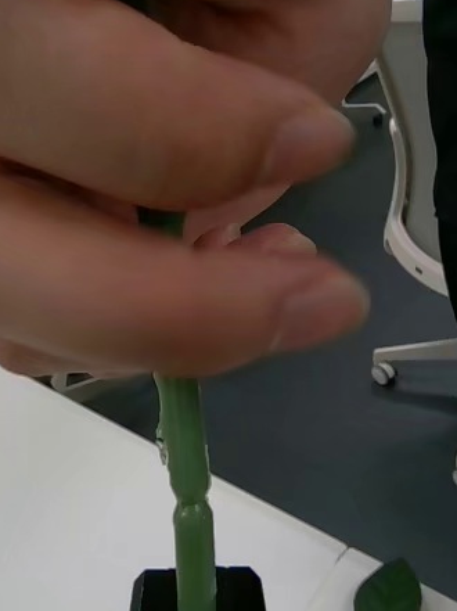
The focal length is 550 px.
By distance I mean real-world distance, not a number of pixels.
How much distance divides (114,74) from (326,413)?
1.544m

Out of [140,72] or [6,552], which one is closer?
[140,72]

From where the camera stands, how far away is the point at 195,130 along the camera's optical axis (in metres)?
0.066

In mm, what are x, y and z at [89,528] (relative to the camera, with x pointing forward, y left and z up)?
(479, 126, -202)

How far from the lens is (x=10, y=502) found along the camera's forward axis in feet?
1.742

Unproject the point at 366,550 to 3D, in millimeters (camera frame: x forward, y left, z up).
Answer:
(1205, -301, -538)

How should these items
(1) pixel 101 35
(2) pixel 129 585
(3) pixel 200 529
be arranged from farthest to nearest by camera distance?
1. (2) pixel 129 585
2. (3) pixel 200 529
3. (1) pixel 101 35

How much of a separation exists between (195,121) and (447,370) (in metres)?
1.621

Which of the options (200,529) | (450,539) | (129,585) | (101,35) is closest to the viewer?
(101,35)

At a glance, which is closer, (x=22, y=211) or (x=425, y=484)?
(x=22, y=211)

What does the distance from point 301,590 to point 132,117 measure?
0.402 metres

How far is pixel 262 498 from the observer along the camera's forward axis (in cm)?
137.5

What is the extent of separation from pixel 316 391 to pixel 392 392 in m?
0.212

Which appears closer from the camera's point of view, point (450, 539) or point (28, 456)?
point (28, 456)

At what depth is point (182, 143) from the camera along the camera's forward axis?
0.215 ft

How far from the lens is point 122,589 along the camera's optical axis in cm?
42.3

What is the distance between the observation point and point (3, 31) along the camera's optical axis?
0.200ft

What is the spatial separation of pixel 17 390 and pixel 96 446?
18.8 cm

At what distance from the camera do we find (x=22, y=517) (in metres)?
0.509

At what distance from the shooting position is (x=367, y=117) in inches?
133.08

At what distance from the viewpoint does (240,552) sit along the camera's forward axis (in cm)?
42.7

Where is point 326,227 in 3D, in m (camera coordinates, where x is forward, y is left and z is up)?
(2.405, -0.420, 0.335)

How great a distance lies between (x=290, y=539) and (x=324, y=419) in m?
1.136
